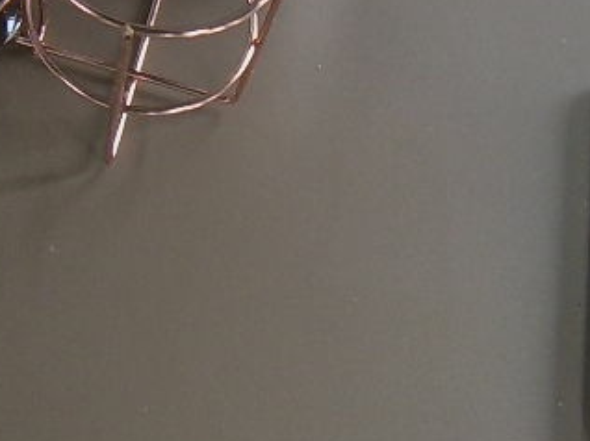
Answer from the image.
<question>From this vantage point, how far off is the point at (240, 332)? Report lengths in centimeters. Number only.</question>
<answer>36.2</answer>
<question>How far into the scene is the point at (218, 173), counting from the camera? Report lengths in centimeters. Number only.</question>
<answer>38.0</answer>
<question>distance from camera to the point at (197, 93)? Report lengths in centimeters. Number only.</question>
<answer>38.7</answer>
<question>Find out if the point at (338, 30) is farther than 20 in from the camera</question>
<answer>No.</answer>
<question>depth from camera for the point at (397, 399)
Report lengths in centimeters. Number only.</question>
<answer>37.1</answer>
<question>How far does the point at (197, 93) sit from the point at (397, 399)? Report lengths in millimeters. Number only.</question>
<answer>161</answer>
